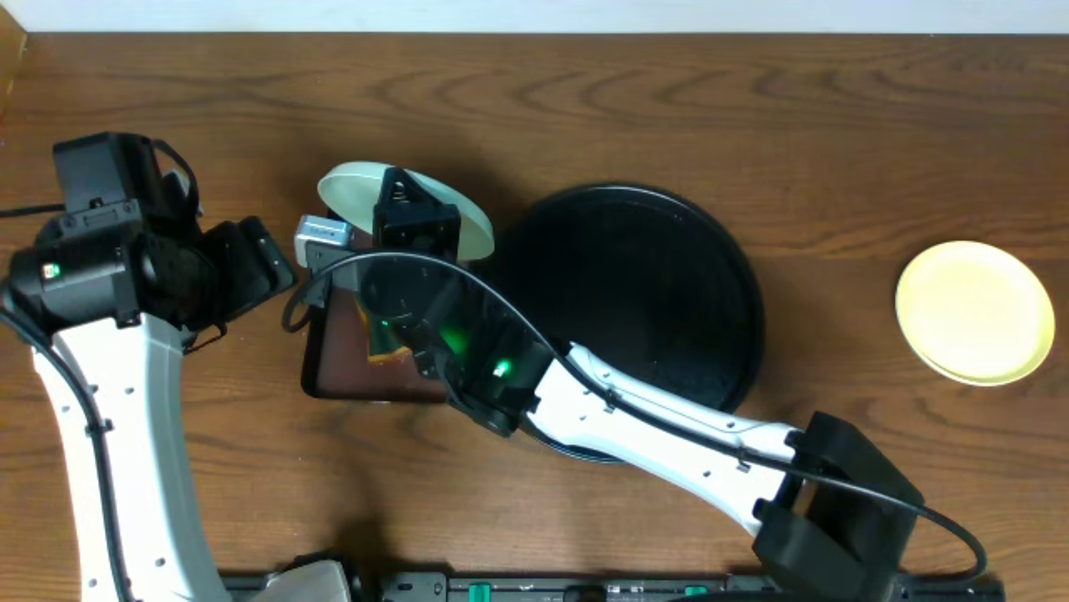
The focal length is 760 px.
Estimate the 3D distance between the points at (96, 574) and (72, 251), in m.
0.18
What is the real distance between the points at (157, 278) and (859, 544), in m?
0.45
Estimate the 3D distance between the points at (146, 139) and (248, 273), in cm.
12.8
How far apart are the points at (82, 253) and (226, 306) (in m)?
0.18
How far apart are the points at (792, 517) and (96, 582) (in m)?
0.37
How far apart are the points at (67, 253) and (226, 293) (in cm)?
16.8
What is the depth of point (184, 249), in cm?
56.1
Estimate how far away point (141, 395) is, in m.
0.41
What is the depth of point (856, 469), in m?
0.45
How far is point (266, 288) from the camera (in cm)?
60.9
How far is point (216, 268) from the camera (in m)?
0.58
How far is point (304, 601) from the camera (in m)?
0.59
